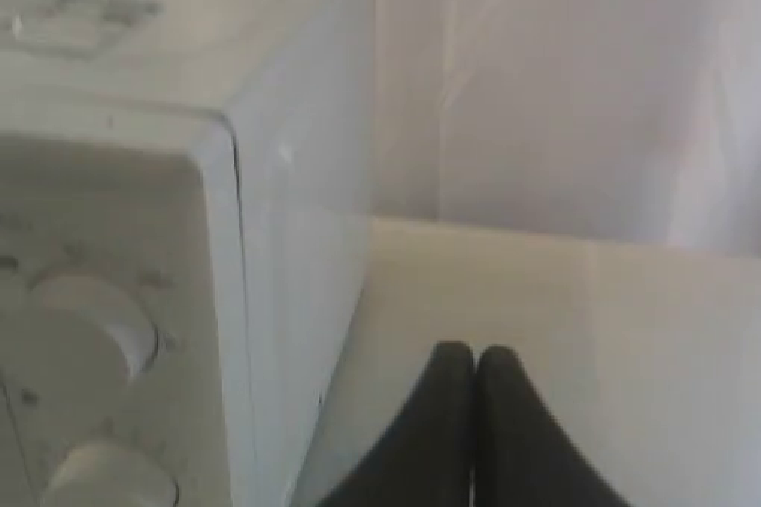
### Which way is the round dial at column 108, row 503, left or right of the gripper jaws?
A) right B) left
B

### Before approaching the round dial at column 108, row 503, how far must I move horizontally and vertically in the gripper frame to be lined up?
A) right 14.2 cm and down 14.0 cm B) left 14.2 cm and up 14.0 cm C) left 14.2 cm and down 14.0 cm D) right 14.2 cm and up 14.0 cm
C

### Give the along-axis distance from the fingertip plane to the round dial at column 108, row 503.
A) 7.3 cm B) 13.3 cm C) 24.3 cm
B

